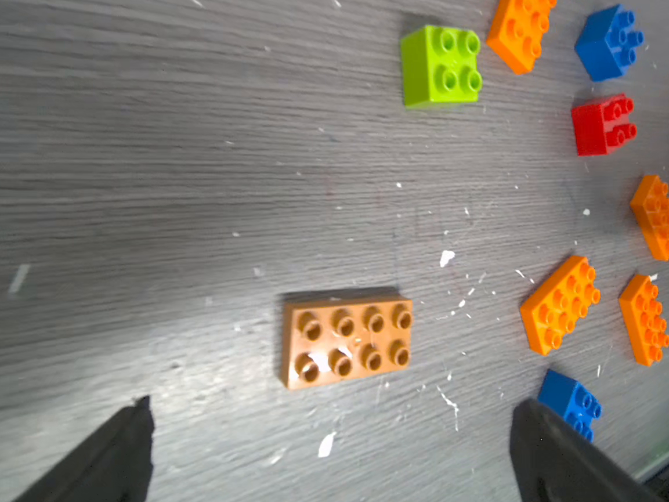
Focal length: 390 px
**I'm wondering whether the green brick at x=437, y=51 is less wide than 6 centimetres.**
Yep

